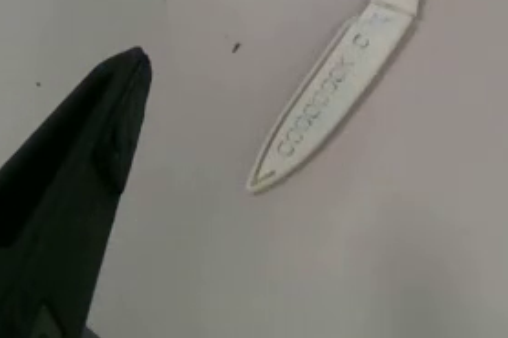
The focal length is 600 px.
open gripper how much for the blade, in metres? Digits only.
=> 0.026
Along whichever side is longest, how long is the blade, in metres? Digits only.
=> 0.105
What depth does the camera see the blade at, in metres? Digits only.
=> 0.274
